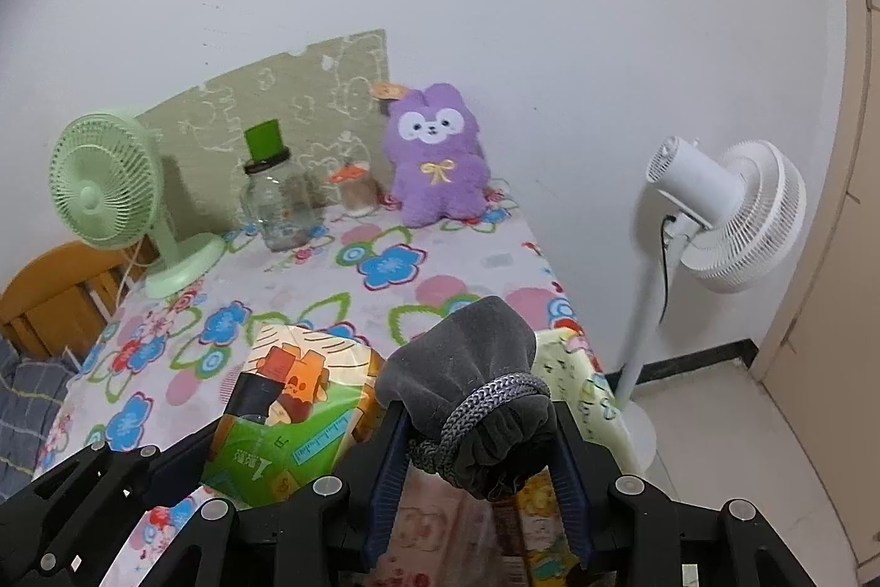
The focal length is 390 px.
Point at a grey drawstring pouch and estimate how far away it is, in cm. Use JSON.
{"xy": [482, 415], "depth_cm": 9.7}
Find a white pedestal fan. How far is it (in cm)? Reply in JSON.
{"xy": [739, 202], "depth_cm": 49.5}
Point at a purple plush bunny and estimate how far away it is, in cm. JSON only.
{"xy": [430, 137], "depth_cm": 48.1}
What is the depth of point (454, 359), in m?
0.112
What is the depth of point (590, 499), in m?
0.072
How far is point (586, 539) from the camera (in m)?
0.066
